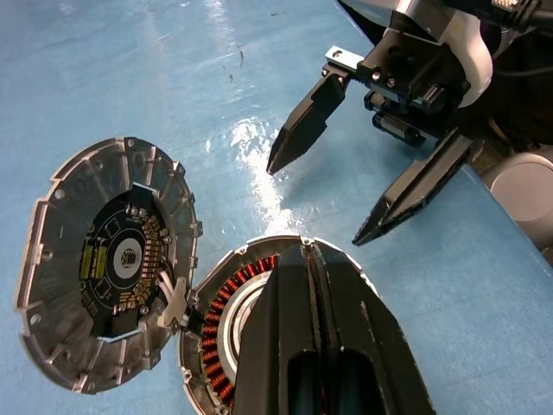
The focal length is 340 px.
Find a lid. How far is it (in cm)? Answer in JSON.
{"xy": [116, 229], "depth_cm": 12.4}
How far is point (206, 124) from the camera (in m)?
0.294
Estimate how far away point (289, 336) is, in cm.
6.4
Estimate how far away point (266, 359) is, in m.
0.062
